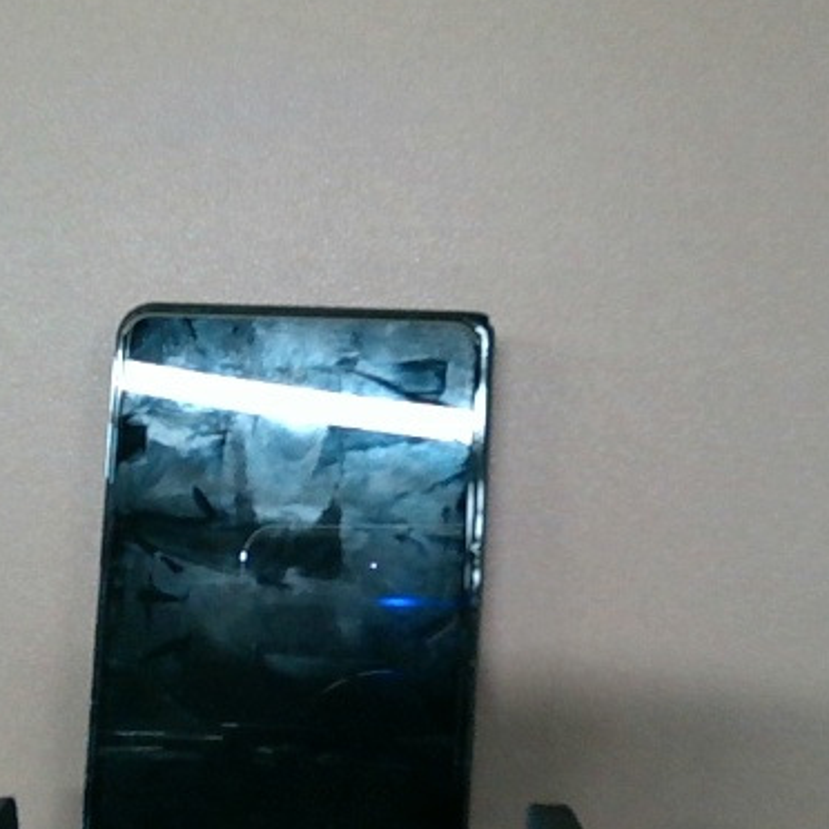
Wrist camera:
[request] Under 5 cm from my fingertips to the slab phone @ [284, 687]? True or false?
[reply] True
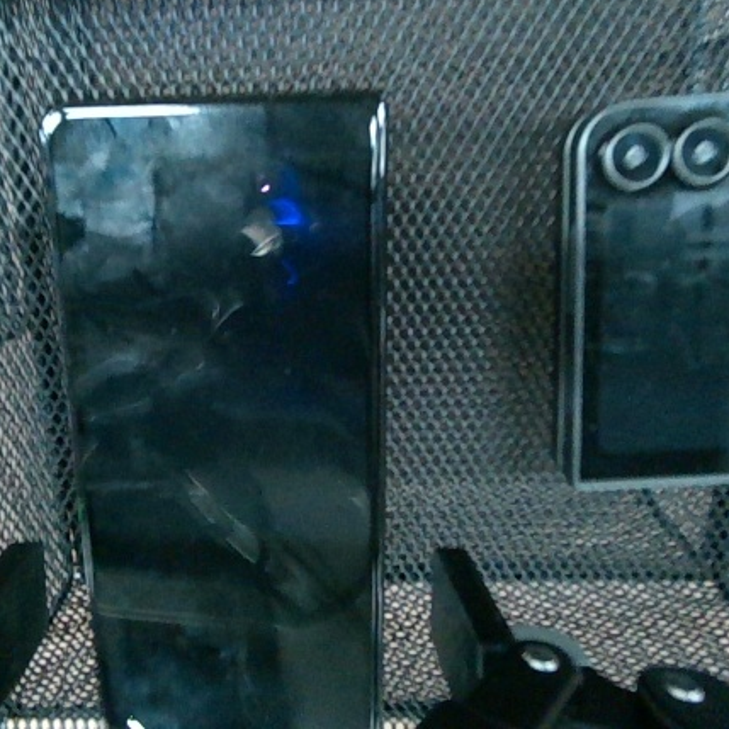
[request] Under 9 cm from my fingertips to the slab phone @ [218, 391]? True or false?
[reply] True
